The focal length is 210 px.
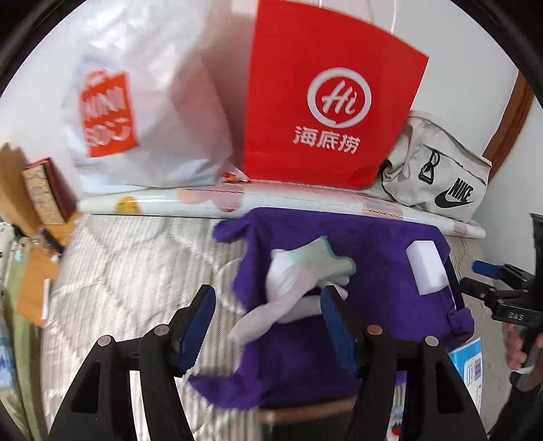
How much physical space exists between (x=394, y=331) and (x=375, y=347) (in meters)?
0.204

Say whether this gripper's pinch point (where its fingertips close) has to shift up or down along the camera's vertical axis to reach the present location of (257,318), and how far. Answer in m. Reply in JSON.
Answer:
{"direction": "down", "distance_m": 0.031}

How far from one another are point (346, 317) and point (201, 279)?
0.182 m

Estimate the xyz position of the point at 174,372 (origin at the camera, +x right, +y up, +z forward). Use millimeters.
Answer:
(-36, -52, 61)

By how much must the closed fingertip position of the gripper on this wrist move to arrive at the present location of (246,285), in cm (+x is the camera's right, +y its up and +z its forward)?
(-2.1, -1.3, 6.5)

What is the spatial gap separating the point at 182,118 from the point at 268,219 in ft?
0.497

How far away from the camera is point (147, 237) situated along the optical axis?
0.797ft

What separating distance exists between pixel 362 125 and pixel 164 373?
0.315 meters

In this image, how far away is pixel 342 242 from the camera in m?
0.267

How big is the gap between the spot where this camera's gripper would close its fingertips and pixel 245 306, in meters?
0.066

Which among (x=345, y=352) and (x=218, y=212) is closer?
(x=345, y=352)

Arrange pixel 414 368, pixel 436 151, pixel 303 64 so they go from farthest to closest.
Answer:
1. pixel 436 151
2. pixel 303 64
3. pixel 414 368

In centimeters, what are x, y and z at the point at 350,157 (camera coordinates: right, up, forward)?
(12.5, 11.8, 28.4)

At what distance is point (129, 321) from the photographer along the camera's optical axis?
181 millimetres

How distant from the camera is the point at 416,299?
0.235 m

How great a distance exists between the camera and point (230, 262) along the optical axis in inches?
9.55

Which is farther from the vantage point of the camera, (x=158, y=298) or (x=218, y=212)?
(x=218, y=212)

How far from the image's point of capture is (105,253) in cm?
21.8

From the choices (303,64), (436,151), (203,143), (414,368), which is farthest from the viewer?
(436,151)

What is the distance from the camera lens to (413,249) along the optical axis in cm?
26.2

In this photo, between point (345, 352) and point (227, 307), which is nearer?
point (345, 352)

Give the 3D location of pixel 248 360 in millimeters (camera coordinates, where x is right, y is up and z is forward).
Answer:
(-17, -105, 152)

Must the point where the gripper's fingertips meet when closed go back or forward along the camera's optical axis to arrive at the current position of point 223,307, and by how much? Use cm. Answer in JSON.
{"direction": "forward", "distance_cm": 8.1}

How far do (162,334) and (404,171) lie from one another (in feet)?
1.319

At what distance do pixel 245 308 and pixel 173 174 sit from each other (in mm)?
179

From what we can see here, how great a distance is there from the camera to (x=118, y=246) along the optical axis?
0.750 ft

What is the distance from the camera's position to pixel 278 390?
0.141m
